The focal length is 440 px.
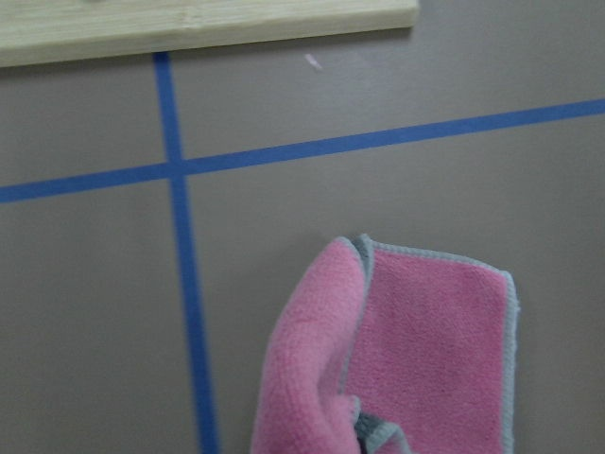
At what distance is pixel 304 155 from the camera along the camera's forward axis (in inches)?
10.30

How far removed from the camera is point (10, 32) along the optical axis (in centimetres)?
26.6

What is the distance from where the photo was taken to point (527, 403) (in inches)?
8.76

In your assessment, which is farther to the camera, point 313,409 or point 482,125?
point 482,125

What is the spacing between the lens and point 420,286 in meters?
0.23

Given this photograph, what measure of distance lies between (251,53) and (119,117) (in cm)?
9.2

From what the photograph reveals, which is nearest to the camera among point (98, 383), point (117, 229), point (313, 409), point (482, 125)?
point (313, 409)

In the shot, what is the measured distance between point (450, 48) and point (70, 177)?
0.25 meters

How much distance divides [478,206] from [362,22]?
0.14 meters

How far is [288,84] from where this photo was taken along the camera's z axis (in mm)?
275

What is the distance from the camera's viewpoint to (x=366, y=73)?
0.28m

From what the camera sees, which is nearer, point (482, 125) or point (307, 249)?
point (307, 249)

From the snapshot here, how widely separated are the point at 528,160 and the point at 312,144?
0.428ft

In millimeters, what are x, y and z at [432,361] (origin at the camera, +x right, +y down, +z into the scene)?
(66, 70, 224)

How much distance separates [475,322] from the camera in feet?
0.76

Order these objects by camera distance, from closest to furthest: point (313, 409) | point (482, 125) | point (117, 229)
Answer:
1. point (313, 409)
2. point (117, 229)
3. point (482, 125)

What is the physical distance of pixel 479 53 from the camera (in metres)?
0.28

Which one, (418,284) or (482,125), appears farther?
(482,125)

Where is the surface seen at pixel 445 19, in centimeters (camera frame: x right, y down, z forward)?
(9.5, -13.8, 29.2)

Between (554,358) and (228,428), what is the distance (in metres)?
0.17

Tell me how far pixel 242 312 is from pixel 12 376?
12.1 cm

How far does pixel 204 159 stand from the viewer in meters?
0.26

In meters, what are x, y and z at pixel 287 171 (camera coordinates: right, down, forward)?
(-0.009, -0.032, 0.258)
